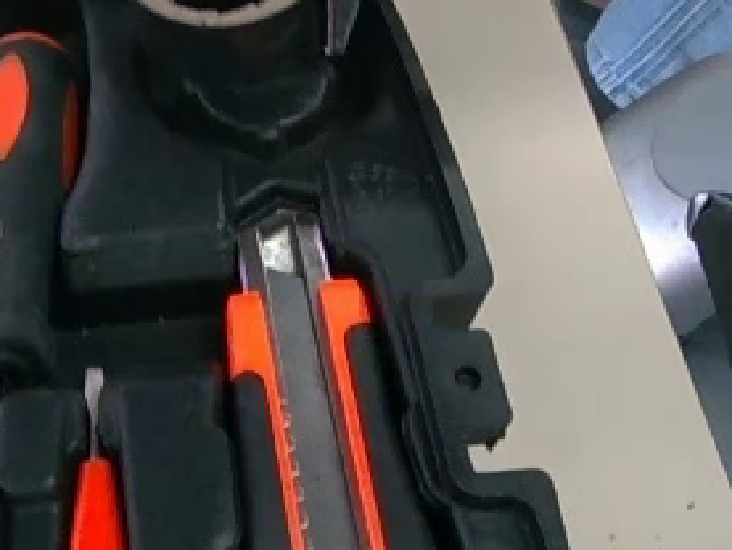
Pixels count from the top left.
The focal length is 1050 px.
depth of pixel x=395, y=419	19.6 cm
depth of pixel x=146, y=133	22.3 cm
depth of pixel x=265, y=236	21.8 cm
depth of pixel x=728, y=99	40.0 cm
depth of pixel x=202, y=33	21.3 cm
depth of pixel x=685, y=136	42.0 cm
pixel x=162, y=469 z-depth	18.6 cm
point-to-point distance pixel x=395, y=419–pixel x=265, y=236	4.9 cm
